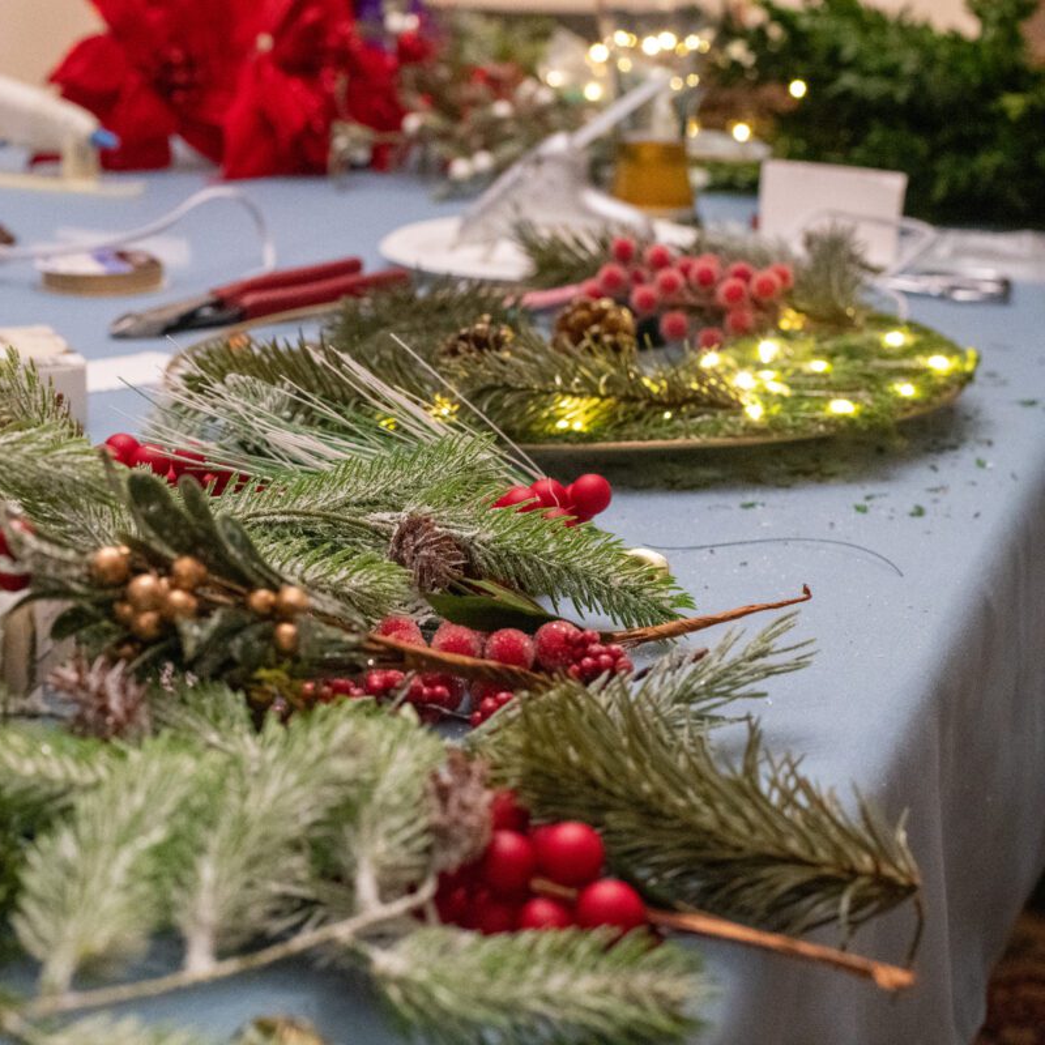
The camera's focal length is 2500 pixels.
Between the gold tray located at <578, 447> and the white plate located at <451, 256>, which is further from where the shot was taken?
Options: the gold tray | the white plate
the white plate

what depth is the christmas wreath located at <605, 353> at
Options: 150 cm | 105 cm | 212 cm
105 cm

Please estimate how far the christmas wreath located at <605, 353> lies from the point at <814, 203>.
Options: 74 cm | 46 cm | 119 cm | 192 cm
46 cm

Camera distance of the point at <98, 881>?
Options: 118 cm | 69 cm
69 cm

